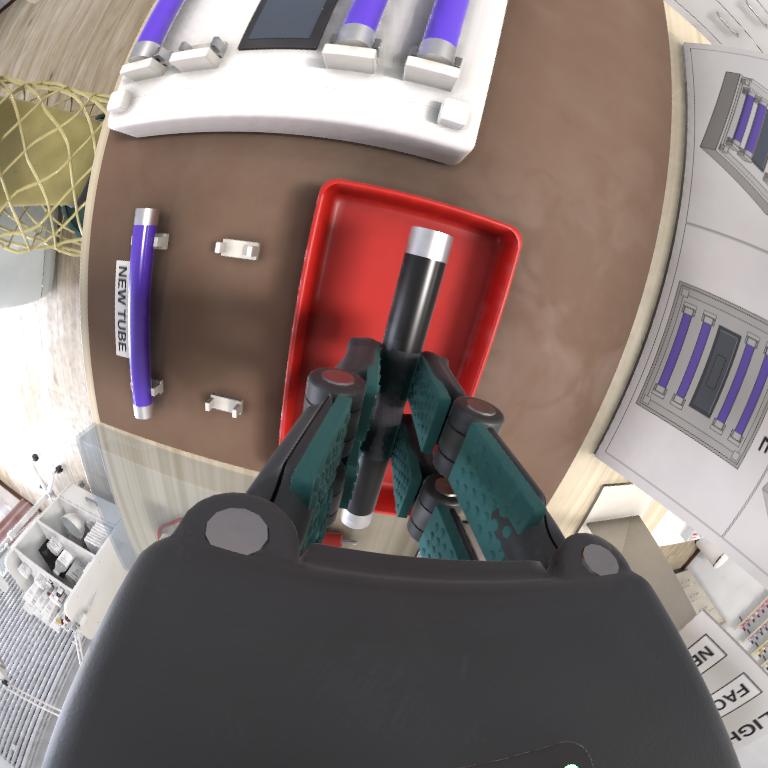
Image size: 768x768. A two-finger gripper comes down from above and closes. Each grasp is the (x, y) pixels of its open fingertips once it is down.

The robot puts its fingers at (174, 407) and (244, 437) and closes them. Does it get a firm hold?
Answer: No

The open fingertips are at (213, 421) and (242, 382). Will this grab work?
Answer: Yes

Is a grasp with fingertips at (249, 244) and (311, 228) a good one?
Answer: No

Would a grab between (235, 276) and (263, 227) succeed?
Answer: Yes

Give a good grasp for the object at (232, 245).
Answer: [[212, 248], [270, 241]]

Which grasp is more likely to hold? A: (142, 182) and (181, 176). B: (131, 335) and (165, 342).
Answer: B

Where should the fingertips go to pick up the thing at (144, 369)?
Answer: [[119, 326], [180, 314]]

